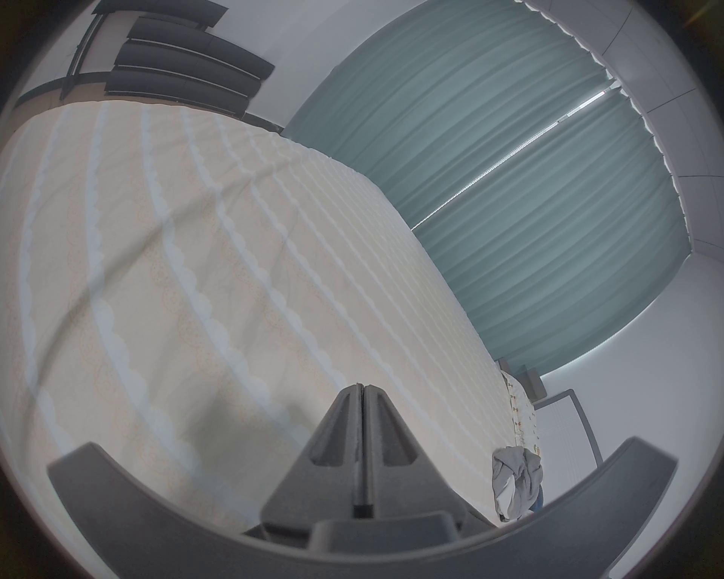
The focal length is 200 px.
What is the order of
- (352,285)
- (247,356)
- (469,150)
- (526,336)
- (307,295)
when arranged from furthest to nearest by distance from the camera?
(526,336)
(469,150)
(352,285)
(307,295)
(247,356)

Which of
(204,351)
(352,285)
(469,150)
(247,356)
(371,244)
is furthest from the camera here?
(469,150)

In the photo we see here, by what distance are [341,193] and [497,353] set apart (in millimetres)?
1741

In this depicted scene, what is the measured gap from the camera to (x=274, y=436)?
0.426 ft

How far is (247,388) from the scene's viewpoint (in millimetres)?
137

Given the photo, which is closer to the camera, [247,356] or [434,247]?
[247,356]

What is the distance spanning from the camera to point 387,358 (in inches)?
11.69

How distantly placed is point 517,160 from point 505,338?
4.480 ft

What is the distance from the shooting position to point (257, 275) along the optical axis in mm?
200

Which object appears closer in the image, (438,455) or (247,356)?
(247,356)

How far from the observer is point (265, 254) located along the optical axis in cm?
22.3

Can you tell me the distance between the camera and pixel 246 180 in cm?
25.4

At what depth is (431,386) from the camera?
349 millimetres

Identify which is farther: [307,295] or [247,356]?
[307,295]

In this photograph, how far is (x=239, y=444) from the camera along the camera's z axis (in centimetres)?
10.7

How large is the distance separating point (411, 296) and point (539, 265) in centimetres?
131.8

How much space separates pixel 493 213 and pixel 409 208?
2.018ft

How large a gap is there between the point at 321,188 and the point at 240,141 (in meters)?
0.22

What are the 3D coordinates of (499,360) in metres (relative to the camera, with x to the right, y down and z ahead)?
(1.182, 0.605, 1.410)

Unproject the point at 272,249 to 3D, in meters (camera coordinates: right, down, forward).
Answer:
(-0.115, -0.052, 0.235)

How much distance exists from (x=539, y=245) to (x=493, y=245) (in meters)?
0.35

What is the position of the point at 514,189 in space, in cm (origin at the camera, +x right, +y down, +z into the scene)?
(104.9, -69.0, 103.6)

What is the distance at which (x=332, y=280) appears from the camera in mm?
298
